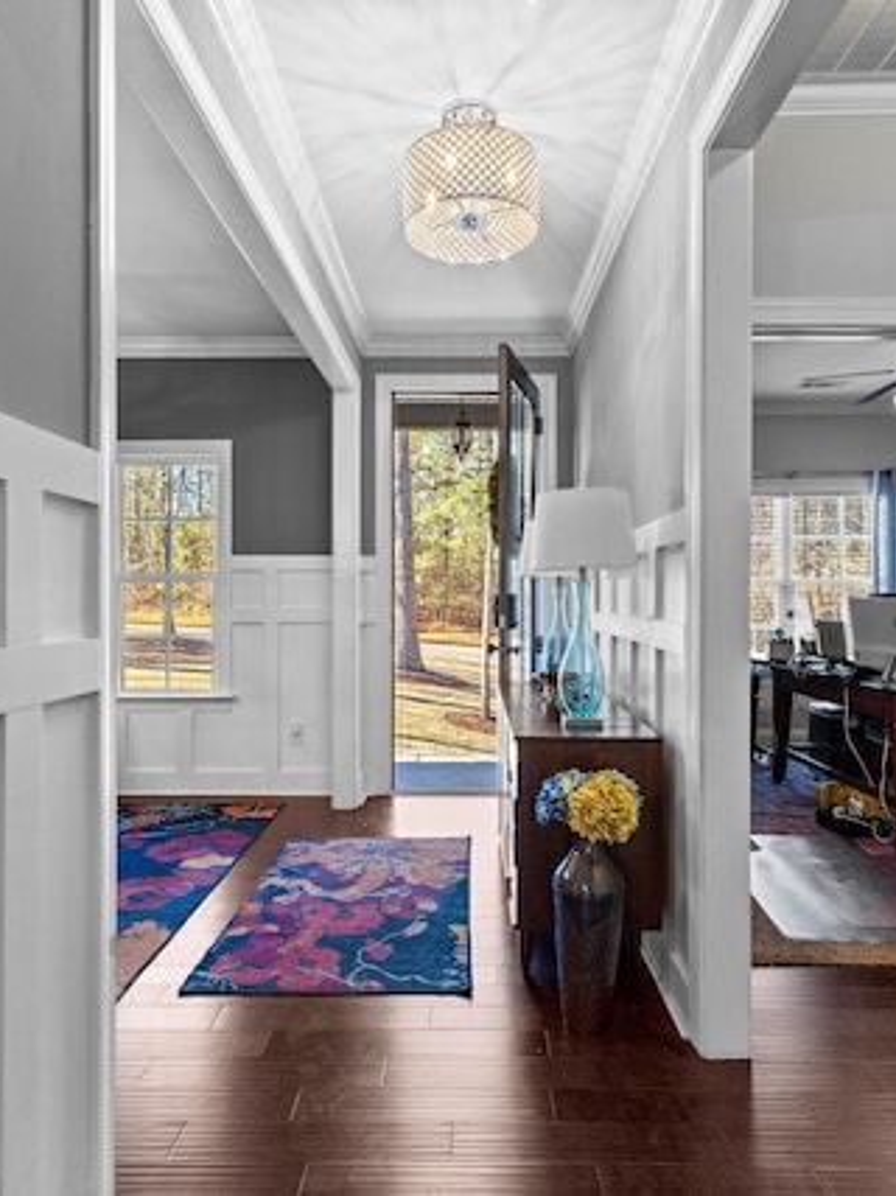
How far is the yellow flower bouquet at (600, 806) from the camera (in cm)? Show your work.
Opposite edges: (566, 804), (642, 804)
Physical span: about 19.7 cm
Apparent span = 642 - 566 = 76 px
Focal length: about 920 px
Distance = focal length * physical span / apparent span = 920 * 19.7 / 76 = 238.5 cm
